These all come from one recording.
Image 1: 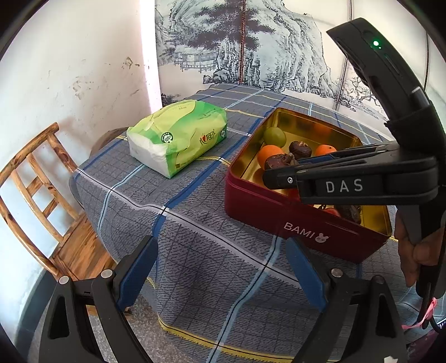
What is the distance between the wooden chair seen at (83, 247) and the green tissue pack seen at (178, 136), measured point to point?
approximately 21.7 inches
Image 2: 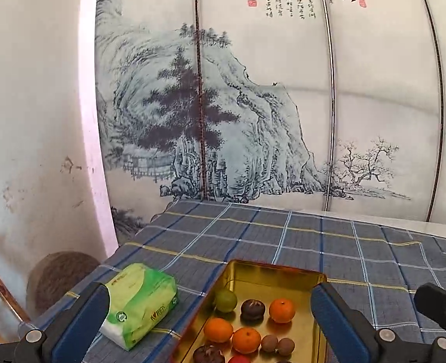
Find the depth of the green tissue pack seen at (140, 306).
approximately 11.3 inches
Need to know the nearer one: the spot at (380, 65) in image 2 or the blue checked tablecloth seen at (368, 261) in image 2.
the blue checked tablecloth seen at (368, 261) in image 2
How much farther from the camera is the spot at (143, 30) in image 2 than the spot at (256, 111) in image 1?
16.7 inches
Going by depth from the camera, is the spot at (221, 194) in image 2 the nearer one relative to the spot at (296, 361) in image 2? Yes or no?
no
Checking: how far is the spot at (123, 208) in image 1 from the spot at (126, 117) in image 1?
approximately 34.9 inches
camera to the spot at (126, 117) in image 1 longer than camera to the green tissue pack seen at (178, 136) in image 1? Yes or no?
yes
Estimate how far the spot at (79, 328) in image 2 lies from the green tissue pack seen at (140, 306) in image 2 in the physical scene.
approximately 10.2 inches
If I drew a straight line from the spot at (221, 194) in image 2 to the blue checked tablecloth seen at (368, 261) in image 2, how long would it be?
approximately 24.6 inches
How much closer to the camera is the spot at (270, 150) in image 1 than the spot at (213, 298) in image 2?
5.6 inches
